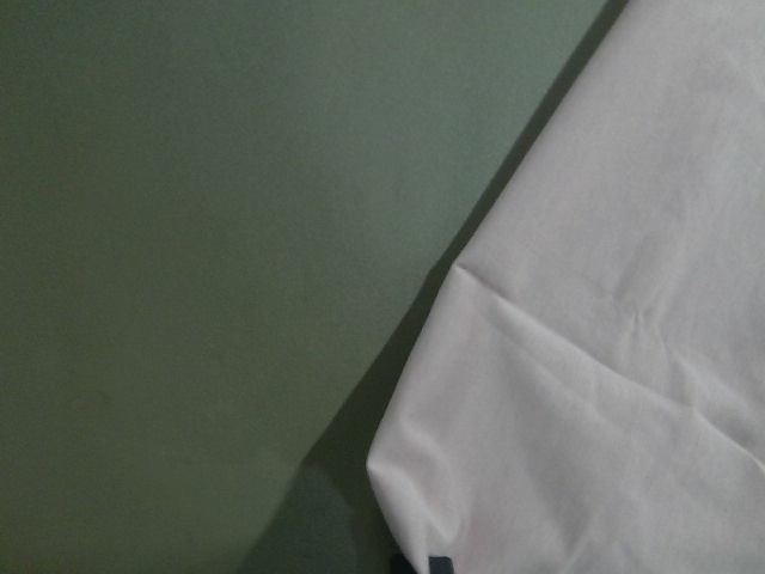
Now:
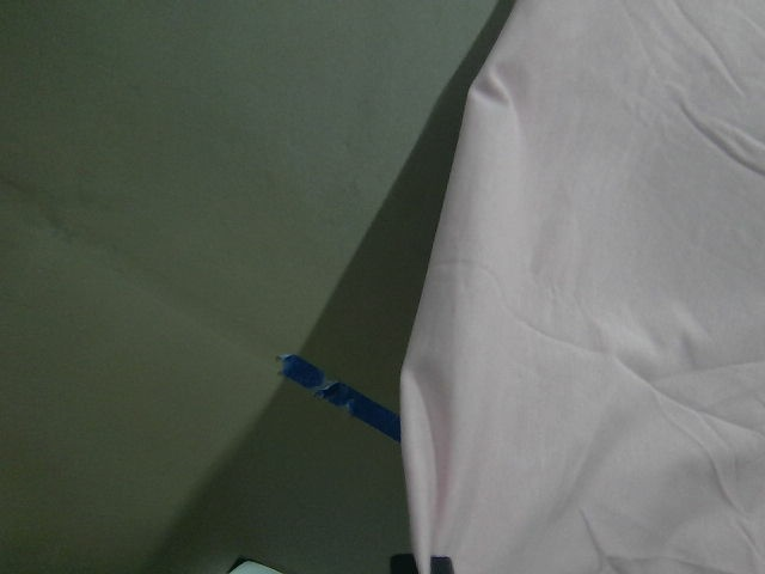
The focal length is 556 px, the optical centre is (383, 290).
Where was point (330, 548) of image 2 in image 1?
out of view
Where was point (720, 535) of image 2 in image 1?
out of view
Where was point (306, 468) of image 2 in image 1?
out of view
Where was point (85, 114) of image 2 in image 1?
out of view
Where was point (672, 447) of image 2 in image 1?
out of view
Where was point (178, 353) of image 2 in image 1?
out of view
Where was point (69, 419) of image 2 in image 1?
out of view
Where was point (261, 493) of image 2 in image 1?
out of view
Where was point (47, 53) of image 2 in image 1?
out of view
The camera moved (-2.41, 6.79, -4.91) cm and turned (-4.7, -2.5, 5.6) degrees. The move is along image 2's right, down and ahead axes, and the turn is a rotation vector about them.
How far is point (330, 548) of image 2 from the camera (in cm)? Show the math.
In image 1: out of view, so can't triangulate
Depth by eye ≈ 24.4 cm
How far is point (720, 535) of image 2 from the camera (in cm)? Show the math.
In image 1: out of view, so can't triangulate
Depth by eye ≈ 25.8 cm
